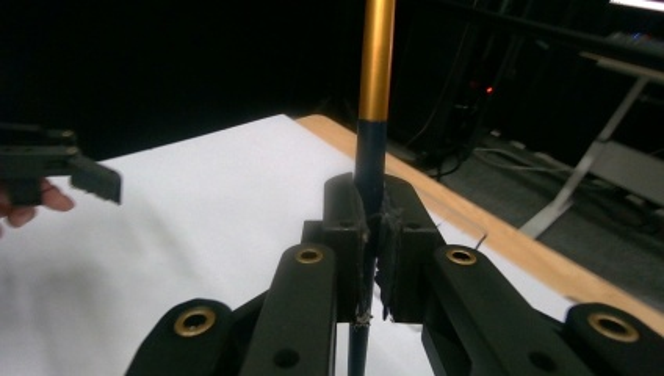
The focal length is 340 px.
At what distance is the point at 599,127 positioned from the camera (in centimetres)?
174.8

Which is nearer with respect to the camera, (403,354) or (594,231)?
(403,354)

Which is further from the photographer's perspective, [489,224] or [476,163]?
[476,163]

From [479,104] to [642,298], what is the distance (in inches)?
38.72

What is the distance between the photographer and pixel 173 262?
0.356m

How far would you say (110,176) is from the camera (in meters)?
0.243

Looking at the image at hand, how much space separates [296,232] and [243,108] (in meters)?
1.177

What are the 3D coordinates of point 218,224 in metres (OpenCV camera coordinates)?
(-0.135, 0.045, 0.408)

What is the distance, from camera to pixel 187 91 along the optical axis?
1275mm

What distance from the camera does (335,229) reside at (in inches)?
2.93

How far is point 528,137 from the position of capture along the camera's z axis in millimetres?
2031

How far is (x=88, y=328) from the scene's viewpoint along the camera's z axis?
11.47 inches

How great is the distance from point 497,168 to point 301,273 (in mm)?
2046

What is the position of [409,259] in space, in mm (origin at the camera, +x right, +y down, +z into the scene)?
(17, 16, 74)

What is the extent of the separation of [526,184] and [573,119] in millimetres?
444

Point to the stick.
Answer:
(376, 63)

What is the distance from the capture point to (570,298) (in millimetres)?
410

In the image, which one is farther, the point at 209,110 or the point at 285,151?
the point at 209,110
